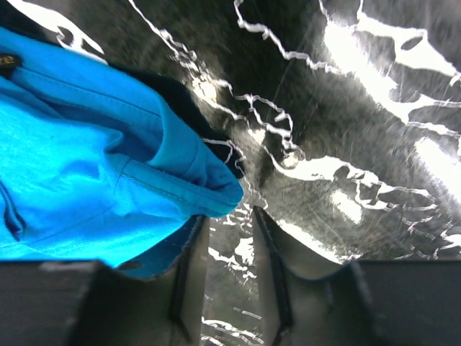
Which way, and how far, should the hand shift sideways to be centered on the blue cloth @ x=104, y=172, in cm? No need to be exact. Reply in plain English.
Laterally, the blue cloth @ x=104, y=172 lies away from the gripper tips by 6 cm to the left.
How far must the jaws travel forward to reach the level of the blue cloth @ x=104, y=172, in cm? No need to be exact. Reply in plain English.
The fingertips would draw even with the blue cloth @ x=104, y=172 after a forward move of 1 cm.
